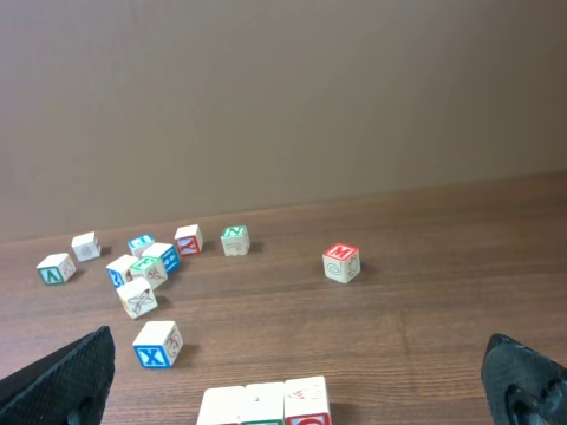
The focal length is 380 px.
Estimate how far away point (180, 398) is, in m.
0.32
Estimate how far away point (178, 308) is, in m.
0.43
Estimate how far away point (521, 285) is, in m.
0.38
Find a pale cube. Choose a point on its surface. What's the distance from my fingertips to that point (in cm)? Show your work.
Where the fingertips would meet: pixel (298, 351), depth ≈ 9.5 cm
Pale cube: pixel (158, 342), depth ≈ 33.8 cm
Ahead = object depth − fingertip depth = 33.8 − 9.5 = 24.3 cm
Right of the fingertips ≈ -12.4 cm
Down from the fingertips ≈ 8.2 cm
Distance = √(ahead² + right² + down²) = √(24.3² + (-12.4)² + 8.2²) = 28.5 cm
